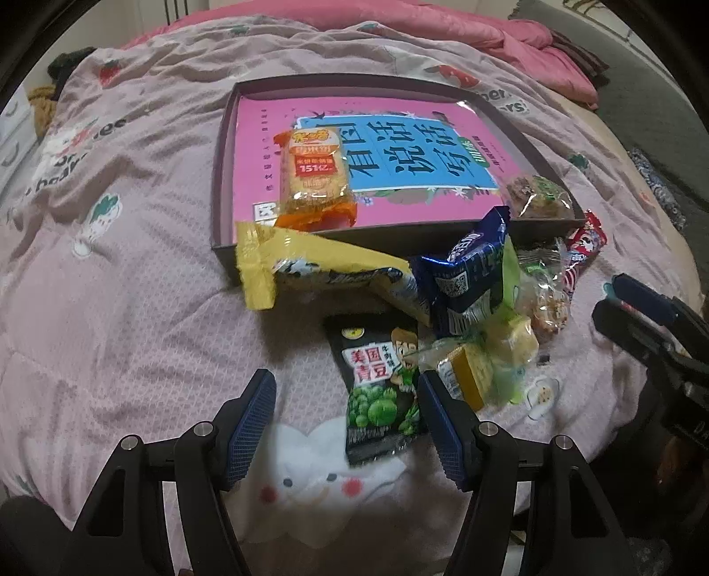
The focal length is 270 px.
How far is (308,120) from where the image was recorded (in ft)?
0.701

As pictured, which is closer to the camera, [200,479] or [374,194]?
[200,479]

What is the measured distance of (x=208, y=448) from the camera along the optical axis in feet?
0.212

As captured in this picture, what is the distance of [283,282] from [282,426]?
0.067 m

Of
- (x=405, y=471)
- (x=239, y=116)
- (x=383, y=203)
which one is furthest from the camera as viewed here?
(x=239, y=116)

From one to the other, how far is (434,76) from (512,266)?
374 mm

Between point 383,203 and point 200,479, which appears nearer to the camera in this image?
point 200,479

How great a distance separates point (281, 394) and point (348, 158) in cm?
17.6

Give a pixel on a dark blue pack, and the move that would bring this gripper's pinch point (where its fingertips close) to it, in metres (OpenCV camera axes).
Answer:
[469, 275], offset (0.058, -0.048, -0.008)

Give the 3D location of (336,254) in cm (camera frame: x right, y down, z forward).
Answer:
(-0.5, -2.0, 11.2)

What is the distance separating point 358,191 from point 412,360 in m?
0.121

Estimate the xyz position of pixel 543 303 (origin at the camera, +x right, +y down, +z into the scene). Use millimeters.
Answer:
(120, 0, 139)

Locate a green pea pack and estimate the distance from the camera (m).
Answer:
(381, 385), 0.115 m

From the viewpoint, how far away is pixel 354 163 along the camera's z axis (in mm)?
192

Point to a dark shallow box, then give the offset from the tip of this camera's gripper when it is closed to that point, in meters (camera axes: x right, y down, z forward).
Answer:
(221, 177), offset (-0.081, -0.115, 0.017)

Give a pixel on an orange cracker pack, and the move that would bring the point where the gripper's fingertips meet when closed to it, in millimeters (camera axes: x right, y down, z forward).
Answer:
[315,177], offset (-20, -109, 17)

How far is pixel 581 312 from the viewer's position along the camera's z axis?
167 mm

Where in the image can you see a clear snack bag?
(539, 196)

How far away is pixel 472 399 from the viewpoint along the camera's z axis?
11.9 cm

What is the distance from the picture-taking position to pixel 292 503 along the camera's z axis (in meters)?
0.105

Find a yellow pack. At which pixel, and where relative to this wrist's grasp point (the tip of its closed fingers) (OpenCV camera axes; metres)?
(310, 266), offset (-0.015, -0.049, -0.026)

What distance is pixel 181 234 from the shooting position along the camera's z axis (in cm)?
14.7

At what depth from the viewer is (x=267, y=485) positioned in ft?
0.349
